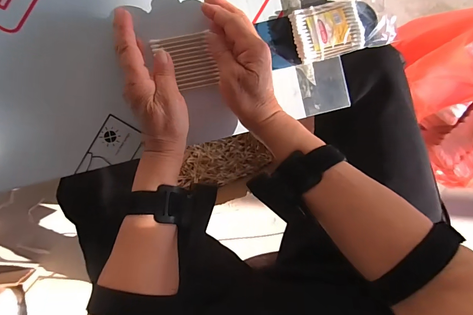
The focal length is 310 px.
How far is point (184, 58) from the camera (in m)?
0.366
